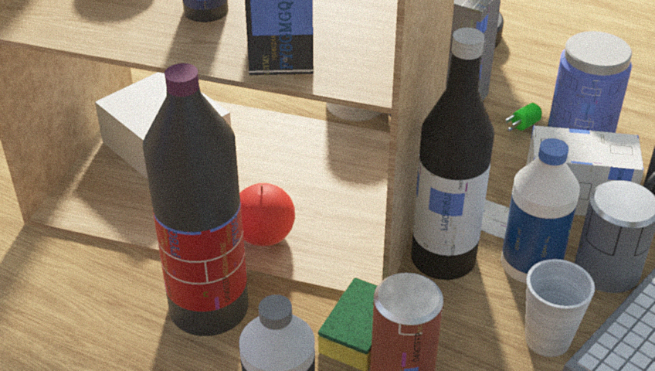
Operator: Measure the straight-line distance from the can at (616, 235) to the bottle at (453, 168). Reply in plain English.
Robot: The segment joining the can at (616, 235) and the bottle at (453, 168) has a length of 0.193 m.
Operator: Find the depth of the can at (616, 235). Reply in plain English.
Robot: The depth of the can at (616, 235) is 1.020 m.
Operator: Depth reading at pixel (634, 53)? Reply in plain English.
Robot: The picture puts pixel (634, 53) at a depth of 1.446 m.
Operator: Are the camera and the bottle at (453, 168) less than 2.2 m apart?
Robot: yes
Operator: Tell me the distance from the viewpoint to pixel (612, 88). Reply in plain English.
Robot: The camera is separated from pixel (612, 88) by 1.202 m.
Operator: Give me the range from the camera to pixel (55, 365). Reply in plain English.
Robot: The camera is separated from pixel (55, 365) by 1.004 m.
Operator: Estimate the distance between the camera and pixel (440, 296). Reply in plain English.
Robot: From the viewpoint of this photo, pixel (440, 296) is 0.915 m away.
